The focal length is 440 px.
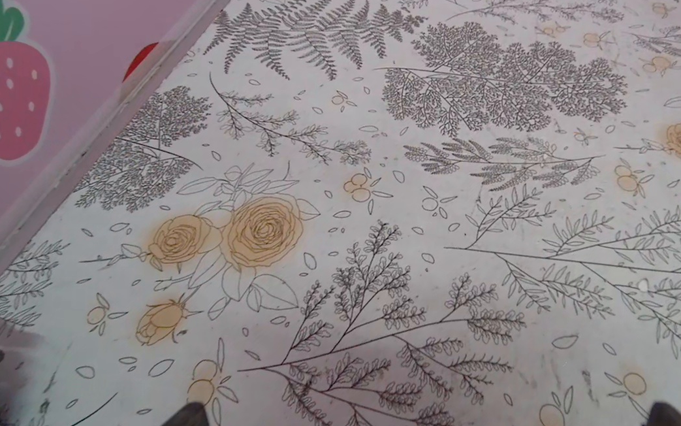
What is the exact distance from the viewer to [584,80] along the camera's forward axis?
25.2 centimetres

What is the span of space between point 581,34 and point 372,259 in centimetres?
21.5

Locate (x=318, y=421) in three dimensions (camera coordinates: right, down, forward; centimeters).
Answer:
(-0.6, 7.5, 18.3)

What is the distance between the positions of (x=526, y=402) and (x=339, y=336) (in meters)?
0.081

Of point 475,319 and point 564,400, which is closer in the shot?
point 564,400

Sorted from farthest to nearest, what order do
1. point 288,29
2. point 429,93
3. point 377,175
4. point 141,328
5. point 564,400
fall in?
point 288,29 → point 429,93 → point 377,175 → point 141,328 → point 564,400

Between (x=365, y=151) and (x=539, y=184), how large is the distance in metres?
0.099

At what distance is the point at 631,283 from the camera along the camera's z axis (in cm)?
18.2

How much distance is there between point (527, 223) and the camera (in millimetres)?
208

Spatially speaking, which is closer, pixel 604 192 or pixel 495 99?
pixel 604 192

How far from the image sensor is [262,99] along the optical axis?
29.1 centimetres

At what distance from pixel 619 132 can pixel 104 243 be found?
28.2 centimetres

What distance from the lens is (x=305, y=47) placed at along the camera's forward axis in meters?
0.314

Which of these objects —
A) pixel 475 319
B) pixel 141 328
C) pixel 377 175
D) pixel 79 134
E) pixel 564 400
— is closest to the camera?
pixel 564 400

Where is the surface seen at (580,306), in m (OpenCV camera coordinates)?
(0.106, 0.040, 0.182)

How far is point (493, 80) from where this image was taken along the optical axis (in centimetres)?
26.7

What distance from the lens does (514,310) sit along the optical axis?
0.616 feet

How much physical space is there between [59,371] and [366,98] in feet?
0.628

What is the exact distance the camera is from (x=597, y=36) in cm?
27.2

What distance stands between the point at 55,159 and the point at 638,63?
402 mm

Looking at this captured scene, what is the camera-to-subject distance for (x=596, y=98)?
0.796 ft

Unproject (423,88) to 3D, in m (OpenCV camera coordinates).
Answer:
(0.053, -0.074, 0.273)
